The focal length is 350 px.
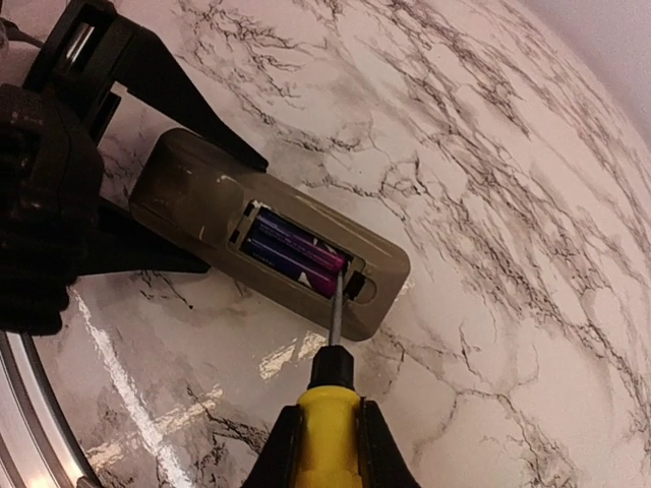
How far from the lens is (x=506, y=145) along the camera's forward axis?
0.251 metres

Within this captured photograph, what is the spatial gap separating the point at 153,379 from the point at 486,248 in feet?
0.671

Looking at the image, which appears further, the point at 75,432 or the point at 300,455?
the point at 75,432

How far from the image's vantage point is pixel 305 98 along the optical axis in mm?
222

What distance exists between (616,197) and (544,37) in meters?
0.283

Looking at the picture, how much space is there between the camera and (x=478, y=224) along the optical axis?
0.700 ft

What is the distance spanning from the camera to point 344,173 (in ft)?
0.673

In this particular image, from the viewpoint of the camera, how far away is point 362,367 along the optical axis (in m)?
0.165

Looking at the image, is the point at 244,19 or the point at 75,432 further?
the point at 244,19

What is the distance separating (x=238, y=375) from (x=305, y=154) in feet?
0.423

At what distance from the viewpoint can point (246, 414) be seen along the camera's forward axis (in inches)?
5.73

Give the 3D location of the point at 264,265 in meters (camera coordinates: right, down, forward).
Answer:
(-0.023, 0.010, 0.149)

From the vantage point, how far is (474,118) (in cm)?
25.5

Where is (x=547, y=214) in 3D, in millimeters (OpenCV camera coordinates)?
(180, -22, 234)

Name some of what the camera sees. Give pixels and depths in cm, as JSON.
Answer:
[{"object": "yellow-handled screwdriver", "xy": [327, 417], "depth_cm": 8.2}]

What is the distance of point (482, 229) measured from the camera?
0.697ft

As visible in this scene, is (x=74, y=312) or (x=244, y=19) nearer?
(x=74, y=312)

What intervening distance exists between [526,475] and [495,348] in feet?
0.288
